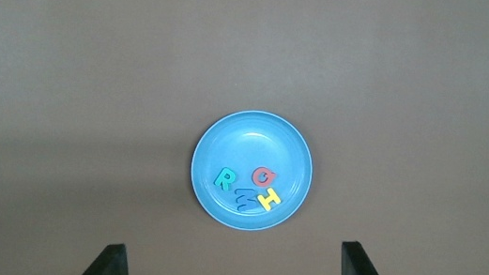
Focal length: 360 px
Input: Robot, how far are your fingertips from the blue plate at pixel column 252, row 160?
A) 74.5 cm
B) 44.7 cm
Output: B
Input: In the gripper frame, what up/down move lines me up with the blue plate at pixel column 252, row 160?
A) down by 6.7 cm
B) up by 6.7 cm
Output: A
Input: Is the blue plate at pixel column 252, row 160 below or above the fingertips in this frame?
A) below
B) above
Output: B
